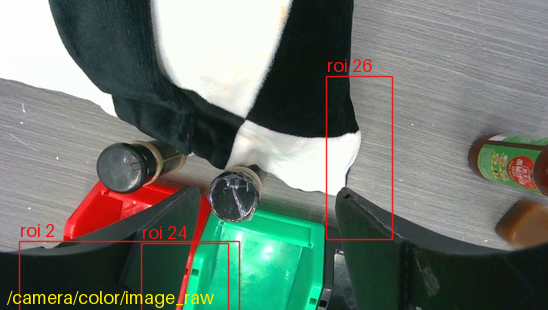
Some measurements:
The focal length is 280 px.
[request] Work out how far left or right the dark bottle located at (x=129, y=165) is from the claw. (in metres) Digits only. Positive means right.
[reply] -0.11
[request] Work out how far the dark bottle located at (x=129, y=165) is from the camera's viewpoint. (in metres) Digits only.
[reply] 0.22
